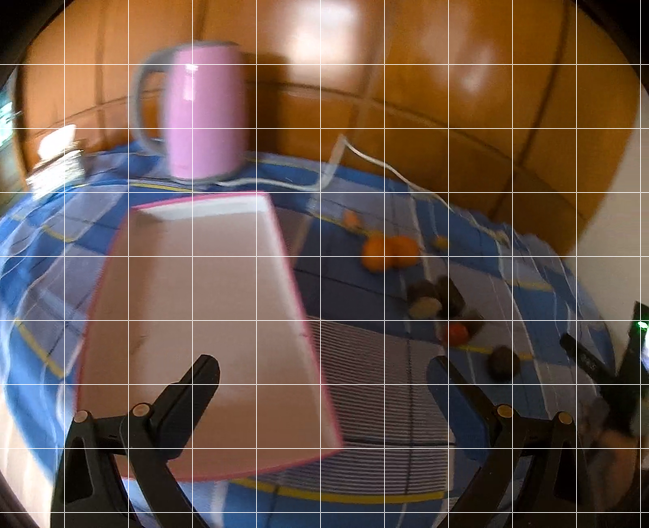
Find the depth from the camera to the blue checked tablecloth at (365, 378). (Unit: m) Around 0.196 m.
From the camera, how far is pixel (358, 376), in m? Around 0.196 m.
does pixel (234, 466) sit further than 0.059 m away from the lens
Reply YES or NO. YES.
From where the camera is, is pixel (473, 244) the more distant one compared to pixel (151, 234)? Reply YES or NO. YES.
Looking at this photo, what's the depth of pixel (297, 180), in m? Around 0.401 m.
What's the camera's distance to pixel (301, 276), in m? Around 0.258 m.
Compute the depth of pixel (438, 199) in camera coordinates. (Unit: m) Around 0.457 m.
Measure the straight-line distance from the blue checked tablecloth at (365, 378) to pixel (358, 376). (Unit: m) Around 0.006 m.
